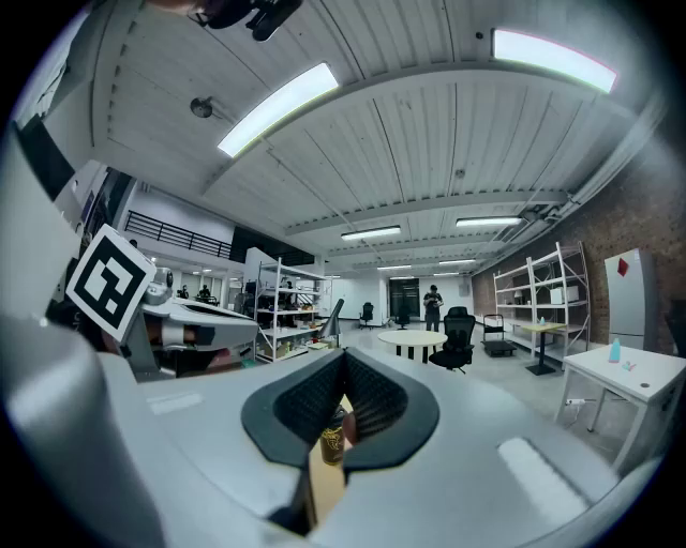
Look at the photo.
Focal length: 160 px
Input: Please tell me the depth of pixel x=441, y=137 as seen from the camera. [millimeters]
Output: 1209
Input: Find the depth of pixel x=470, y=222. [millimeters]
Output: 2142
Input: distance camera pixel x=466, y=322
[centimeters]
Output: 189.9
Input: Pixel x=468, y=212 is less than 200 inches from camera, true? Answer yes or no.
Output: yes
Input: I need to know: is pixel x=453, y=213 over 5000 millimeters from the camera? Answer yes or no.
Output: no
